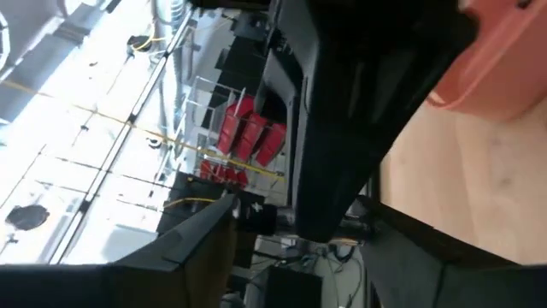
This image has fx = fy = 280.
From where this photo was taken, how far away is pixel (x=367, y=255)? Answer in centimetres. 9.3 centimetres
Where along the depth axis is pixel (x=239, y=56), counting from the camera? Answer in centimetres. 445.3 centimetres
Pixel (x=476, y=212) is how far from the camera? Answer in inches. 11.5 inches
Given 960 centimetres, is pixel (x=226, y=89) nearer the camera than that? yes
